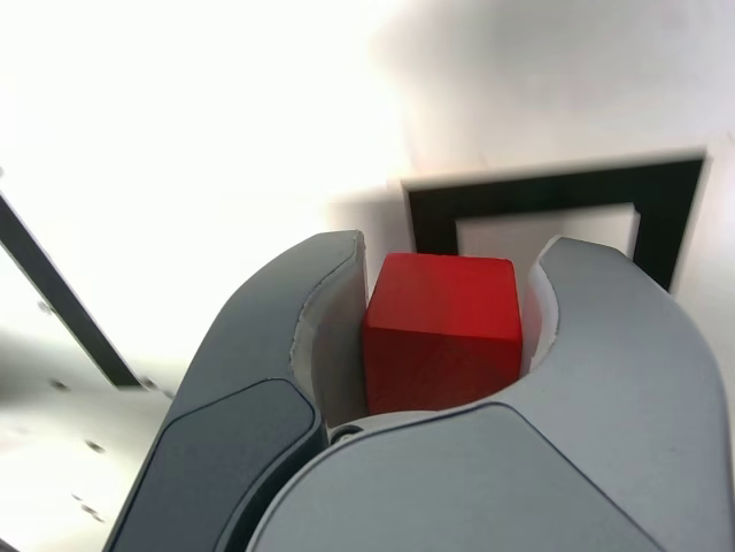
The surface at (718,332) and the surface at (295,413) are 19.2cm apart.
Measured point to point, the surface at (257,462) and the surface at (641,74) are 14.5cm apart.
From the camera's viewpoint, the farther of the surface at (403,18) and the surface at (580,406) is the surface at (403,18).
Checking the surface at (718,332) against the surface at (505,107), the farther from the camera turns out to be the surface at (718,332).
The camera is separated from the surface at (641,74) by 13.0cm.
Seen from the camera, the surface at (257,462) lies at a depth of 6.4cm.
Measured from the camera, the surface at (295,413) is 7.0cm away.
